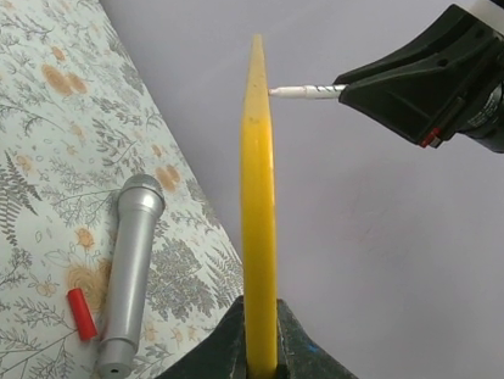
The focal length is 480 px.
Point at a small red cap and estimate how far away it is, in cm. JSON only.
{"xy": [87, 329], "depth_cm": 36.6}
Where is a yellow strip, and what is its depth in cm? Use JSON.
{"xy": [257, 178], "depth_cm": 8.6}
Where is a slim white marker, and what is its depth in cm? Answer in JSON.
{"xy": [311, 92], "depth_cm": 35.6}
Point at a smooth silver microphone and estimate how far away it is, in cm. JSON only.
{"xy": [140, 199], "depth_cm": 48.1}
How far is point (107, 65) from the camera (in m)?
0.670
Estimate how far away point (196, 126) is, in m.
0.779
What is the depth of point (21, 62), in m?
0.479
